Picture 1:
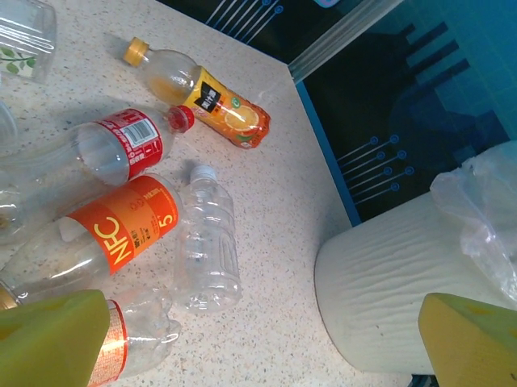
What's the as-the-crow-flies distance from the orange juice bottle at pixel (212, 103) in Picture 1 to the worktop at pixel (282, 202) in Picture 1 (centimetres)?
~19.3 cm
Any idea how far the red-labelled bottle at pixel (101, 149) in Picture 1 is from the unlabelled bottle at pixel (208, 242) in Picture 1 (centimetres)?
It comes to 12.1 cm.
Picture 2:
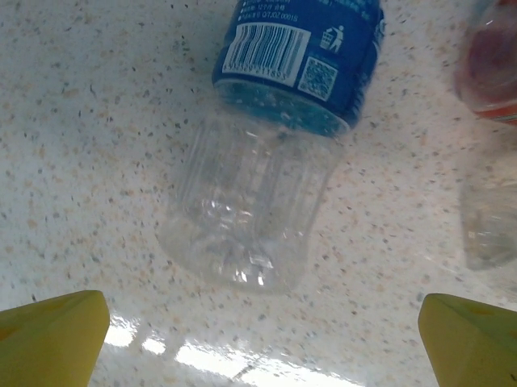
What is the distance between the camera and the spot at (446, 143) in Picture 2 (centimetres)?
Estimated at 18.0 cm.
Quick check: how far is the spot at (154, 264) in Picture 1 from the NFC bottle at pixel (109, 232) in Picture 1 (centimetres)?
Somewhere around 8.9 cm.
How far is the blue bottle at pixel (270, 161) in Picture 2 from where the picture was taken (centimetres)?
I'd estimate 17.0 cm.
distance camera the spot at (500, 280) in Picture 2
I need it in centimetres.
Roughly 19.1 cm.
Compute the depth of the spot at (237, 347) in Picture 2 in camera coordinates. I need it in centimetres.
Approximately 17.6 cm.
